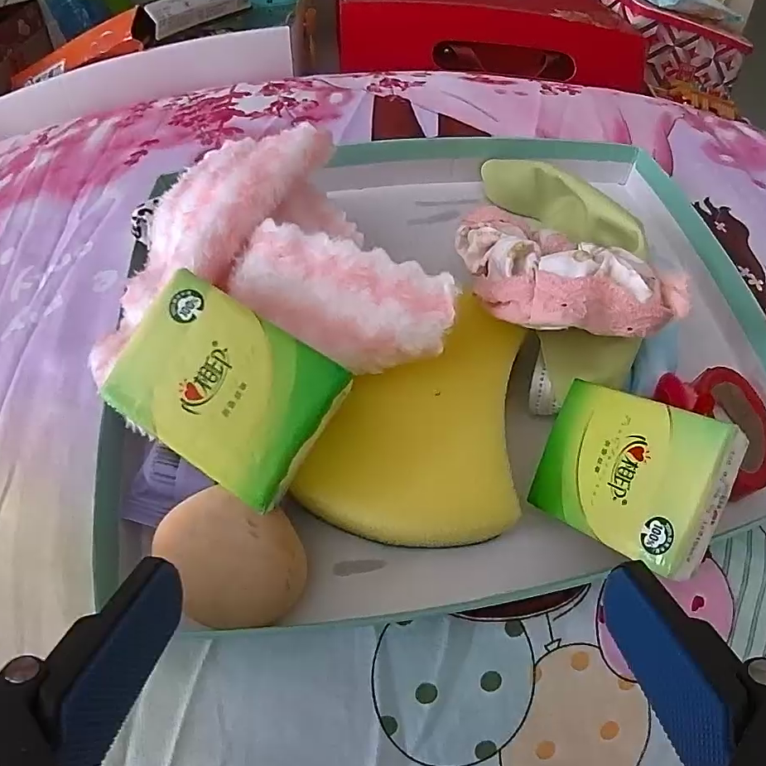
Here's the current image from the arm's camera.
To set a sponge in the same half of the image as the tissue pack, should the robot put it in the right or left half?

Left

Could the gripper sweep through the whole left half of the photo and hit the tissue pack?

Yes

